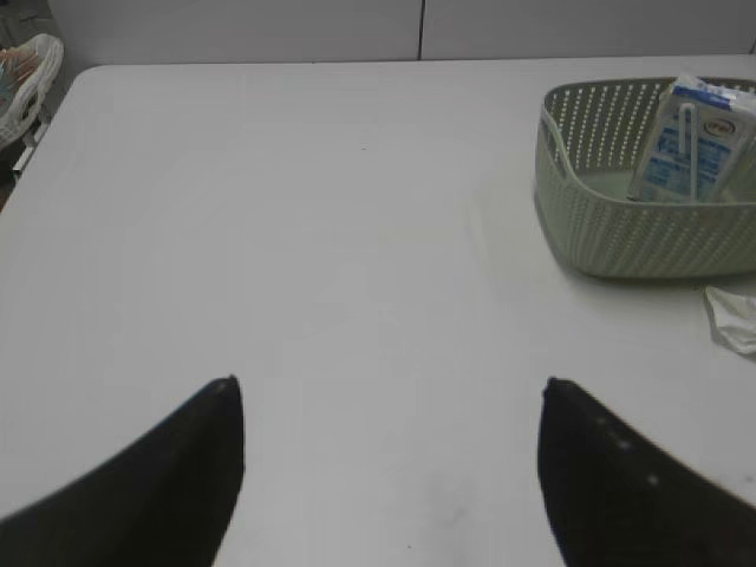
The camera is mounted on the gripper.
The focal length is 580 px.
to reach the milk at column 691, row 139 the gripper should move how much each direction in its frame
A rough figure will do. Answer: Right 233 mm; up 7 mm; forward 354 mm.
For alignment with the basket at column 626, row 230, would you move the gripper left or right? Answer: Right.
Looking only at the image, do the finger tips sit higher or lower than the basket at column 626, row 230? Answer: Lower.
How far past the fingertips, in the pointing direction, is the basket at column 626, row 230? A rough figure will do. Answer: Approximately 307 mm.
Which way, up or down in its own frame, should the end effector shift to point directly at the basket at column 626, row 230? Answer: Down.
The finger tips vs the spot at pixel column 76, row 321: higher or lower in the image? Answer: Lower.
